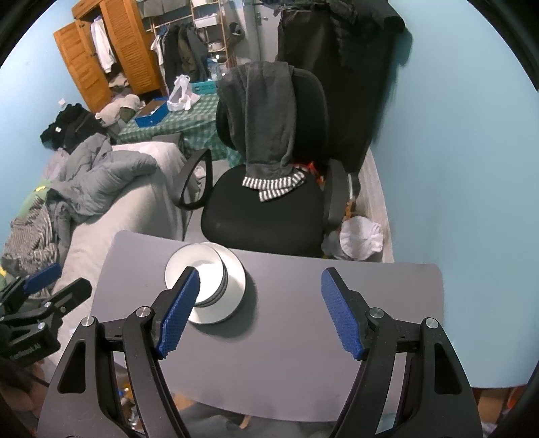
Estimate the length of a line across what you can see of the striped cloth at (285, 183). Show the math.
Actual size ≈ 20.4 cm
Edge pixels: (253, 188), (304, 181)
Size in pixels = √((304 - 253)² + (188 - 181)²) = 51 px
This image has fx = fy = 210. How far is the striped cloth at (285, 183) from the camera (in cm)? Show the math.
Distance = focal length × actual size / size in pixels = 210 × 20.4 / 51 = 84.0 cm
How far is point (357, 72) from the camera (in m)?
0.629
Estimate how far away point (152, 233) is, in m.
1.009
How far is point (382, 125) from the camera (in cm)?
78.7
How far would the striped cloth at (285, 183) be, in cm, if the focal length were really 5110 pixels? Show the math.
Distance = focal length × actual size / size in pixels = 5110 × 20.4 / 51 = 2044.0 cm
